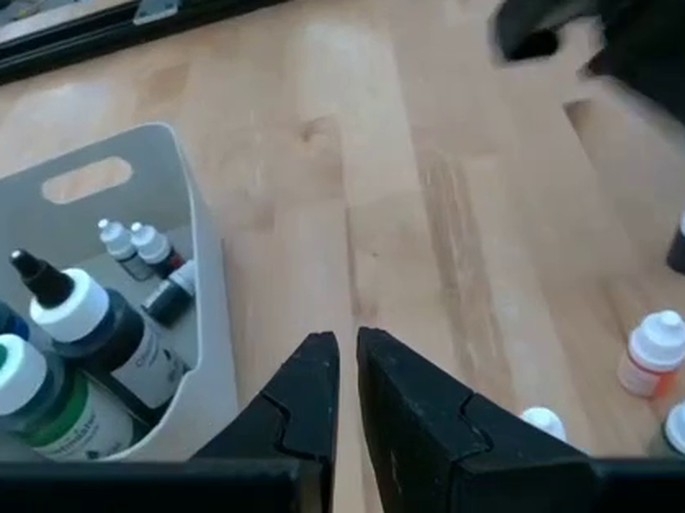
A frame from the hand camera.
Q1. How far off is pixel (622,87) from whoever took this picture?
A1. 23.0 cm

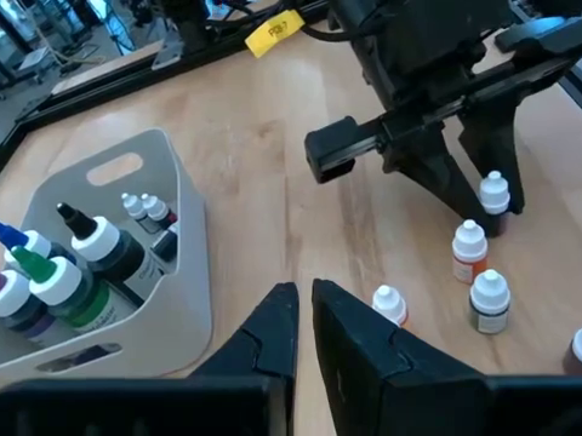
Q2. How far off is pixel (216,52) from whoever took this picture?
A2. 59.0 cm

